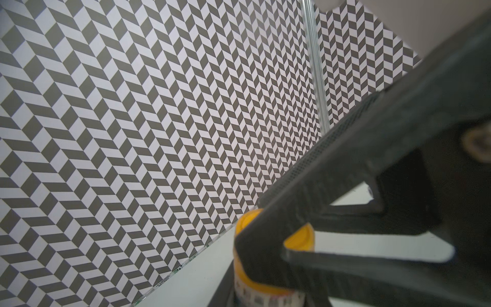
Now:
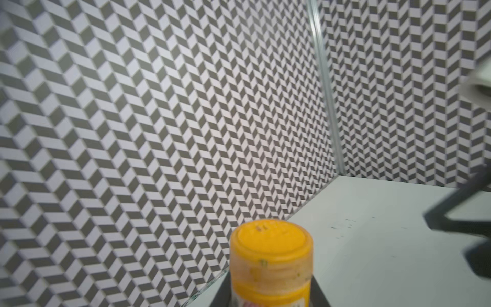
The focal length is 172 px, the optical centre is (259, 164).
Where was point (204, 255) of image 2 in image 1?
[185, 231]
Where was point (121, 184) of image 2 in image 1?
[83, 158]
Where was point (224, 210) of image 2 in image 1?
[204, 186]
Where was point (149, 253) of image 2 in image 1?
[124, 229]
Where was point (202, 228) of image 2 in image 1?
[181, 204]
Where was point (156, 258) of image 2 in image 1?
[132, 234]
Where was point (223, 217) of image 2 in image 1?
[204, 193]
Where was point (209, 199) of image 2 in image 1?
[187, 174]
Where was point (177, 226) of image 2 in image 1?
[154, 202]
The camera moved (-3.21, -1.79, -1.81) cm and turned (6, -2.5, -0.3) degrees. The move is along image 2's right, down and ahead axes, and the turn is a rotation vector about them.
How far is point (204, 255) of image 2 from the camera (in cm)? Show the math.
Same point in image 1: (185, 231)
Lens distortion: small, but non-square pixels can throw off triangulation
Estimated depth ≈ 47.7 cm
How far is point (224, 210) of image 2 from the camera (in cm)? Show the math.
Same point in image 1: (204, 186)
Lens distortion: small
Corrected for the turn = (204, 186) rotated by (-6, 2.5, 0.3) degrees = (211, 204)
Parallax in x = 211 − 224 = -13 px
Pixels from centre = 211 − 259 = -48 px
Depth = (focal length × move right − pixels from centre × move ahead) / parallax = (172 × (-3.21) − (-48) × (-1.81)) / (-13) = (-552.12 − 86.88) / (-13) = -639 / (-13) = 49.2 cm
